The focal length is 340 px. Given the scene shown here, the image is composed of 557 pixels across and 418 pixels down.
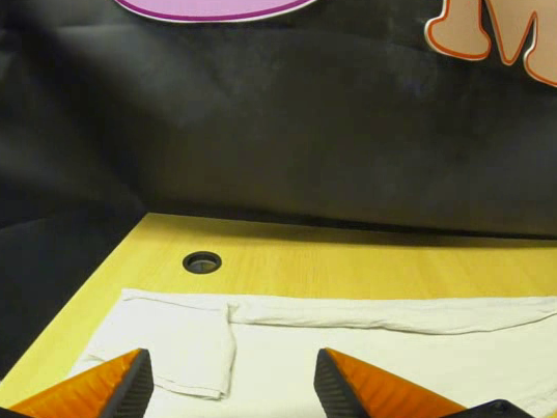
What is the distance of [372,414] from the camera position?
0.272 ft

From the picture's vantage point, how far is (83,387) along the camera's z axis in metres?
0.087

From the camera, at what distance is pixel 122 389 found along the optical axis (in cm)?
9.2

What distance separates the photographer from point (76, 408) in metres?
0.072

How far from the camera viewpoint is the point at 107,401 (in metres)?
0.081

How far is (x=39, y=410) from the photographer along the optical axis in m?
0.065

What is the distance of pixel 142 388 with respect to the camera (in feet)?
0.355
